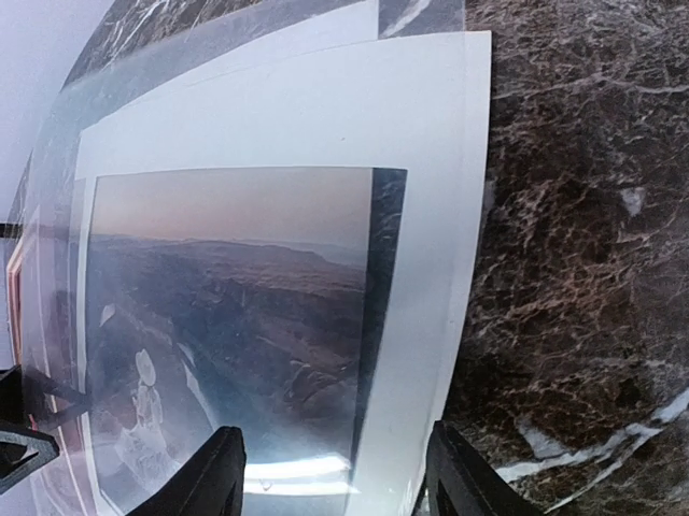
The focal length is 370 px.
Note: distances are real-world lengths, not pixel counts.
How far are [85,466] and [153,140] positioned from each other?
33.0 cm

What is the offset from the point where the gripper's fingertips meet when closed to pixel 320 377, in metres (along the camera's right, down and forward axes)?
(-0.006, -0.008, 0.038)

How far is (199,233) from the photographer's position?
0.556ft

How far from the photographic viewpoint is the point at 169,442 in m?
0.185

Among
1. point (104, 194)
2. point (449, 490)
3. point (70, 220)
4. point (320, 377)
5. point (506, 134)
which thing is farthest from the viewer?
point (70, 220)

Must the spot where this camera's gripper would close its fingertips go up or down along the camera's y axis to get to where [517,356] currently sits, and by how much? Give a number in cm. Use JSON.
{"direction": "up", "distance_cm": 2.3}

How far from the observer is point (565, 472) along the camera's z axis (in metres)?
0.085

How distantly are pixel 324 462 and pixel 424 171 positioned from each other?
4.47 inches

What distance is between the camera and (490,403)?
0.100 metres

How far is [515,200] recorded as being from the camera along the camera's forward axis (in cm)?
9.9

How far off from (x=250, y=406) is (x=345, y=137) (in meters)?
0.118

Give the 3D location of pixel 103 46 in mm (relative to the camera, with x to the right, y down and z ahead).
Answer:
(-251, -231, 301)

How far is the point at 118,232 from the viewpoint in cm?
21.9

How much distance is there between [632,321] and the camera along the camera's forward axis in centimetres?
7.9

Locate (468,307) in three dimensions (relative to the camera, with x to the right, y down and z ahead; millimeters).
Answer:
(40, 15, 106)

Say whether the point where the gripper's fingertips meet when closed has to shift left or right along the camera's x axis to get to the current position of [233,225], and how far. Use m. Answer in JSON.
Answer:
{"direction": "left", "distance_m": 0.045}

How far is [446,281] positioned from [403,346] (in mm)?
25

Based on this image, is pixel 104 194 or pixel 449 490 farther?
pixel 104 194

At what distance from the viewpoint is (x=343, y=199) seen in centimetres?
12.8

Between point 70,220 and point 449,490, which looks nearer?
point 449,490

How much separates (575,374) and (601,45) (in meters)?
0.102

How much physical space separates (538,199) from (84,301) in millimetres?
314

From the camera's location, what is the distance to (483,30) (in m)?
0.103

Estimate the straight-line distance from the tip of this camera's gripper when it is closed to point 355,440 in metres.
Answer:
0.033

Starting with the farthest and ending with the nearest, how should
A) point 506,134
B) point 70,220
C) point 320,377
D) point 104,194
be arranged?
point 70,220 > point 104,194 > point 320,377 > point 506,134

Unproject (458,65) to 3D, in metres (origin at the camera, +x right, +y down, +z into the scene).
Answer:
(0.041, -0.065, 0.107)
